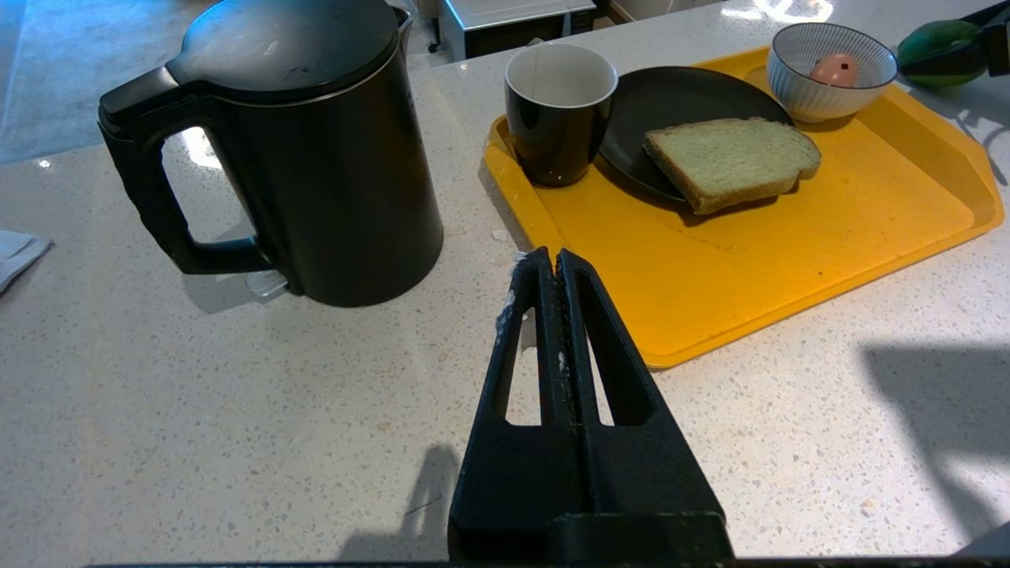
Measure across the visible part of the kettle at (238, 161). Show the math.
Actual size ≈ 16.8 cm
Endpoints: (121, 180), (420, 133)
Apparent size = sqrt((420 - 121)^2 + (180 - 133)^2) = 303 px
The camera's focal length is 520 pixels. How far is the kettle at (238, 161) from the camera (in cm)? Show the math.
Depth = focal length * actual size / apparent size = 520 * 16.8 / 303 = 28.8 cm
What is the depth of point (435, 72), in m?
0.578
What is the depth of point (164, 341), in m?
0.379
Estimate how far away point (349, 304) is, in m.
0.395
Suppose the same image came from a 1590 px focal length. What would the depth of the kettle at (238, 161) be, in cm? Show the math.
Depth = focal length * actual size / apparent size = 1590 * 16.8 / 303 = 88.2 cm
